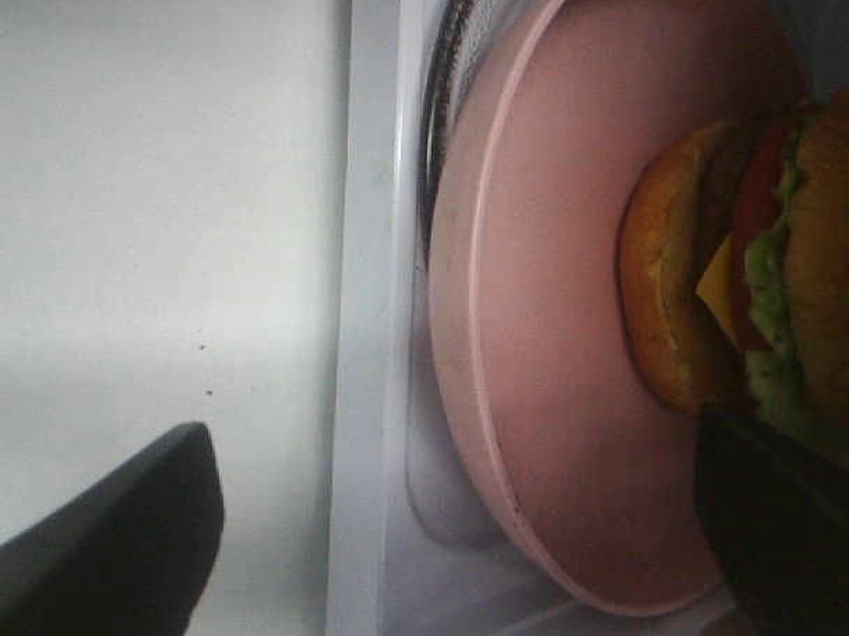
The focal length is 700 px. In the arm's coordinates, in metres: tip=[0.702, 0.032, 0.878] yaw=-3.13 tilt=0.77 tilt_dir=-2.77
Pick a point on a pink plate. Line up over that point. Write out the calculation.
Pink plate: at (619, 60)
Where the gripper would land: (184, 357)
Offset right in the picture ≈ 0.118 m
Offset up in the picture ≈ 0.090 m
Picture right, in the arm's axes = (cos(yaw), sin(yaw)) = (cos(-3.13), sin(-3.13)) = (-1.000, -0.012)
Picture up, in the arm's axes = (-sin(yaw), cos(yaw)) = (0.012, -1.000)
Move = offset right × picture right + offset up × picture up = 0.118 × (-1.000, -0.012) + 0.090 × (0.012, -1.000) = (-0.117, -0.091) m
New position = tip + move = (0.702, 0.032) + (-0.117, -0.091) = (0.585, -0.059) m
Distance to move = √((-0.117)² + (-0.091)²) = 0.148 m
Already lined up (within 0.02 m)? 0.148 ≥ 0.02, so no
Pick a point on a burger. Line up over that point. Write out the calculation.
Burger: at (756, 243)
Where the gripper would land: (184, 357)
Offset right in the picture ≈ 0.108 m
Offset up in the picture ≈ 0.034 m
Picture right, in the arm's axes = (cos(yaw), sin(yaw)) = (cos(-3.13), sin(-3.13)) = (-1.000, -0.012)
Picture up, in the arm's axes = (-sin(yaw), cos(yaw)) = (0.012, -1.000)
Move = offset right × picture right + offset up × picture up = 0.108 × (-1.000, -0.012) + 0.034 × (0.012, -1.000) = (-0.108, -0.035) m
New position = tip + move = (0.702, 0.032) + (-0.108, -0.035) = (0.594, -0.003) m
Distance to move = √((-0.108)² + (-0.035)²) = 0.114 m
Already lined up (within 0.02 m)? 0.114 ≥ 0.02, so no
